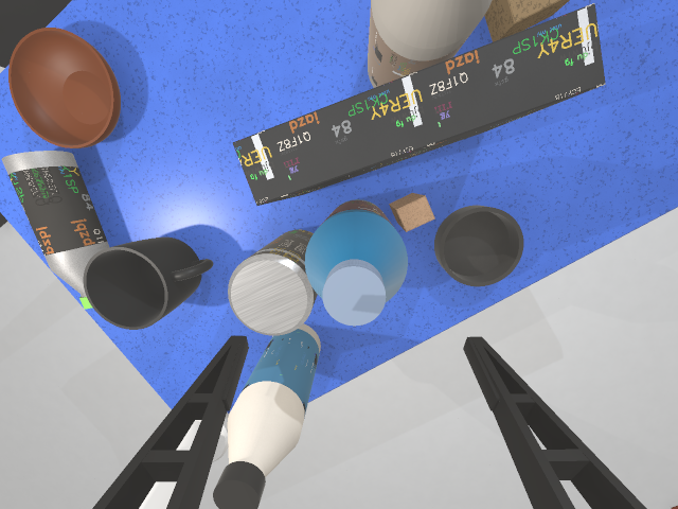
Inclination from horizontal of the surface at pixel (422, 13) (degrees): 59°
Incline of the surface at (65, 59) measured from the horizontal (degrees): 31°
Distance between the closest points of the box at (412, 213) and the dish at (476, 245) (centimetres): 3cm
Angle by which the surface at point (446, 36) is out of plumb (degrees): 31°
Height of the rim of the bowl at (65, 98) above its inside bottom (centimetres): 3cm
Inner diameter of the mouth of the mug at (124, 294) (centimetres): 8cm
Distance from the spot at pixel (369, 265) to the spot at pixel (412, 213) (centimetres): 13cm
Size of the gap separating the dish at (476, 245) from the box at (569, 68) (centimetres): 7cm
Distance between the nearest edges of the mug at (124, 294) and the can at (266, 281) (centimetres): 5cm
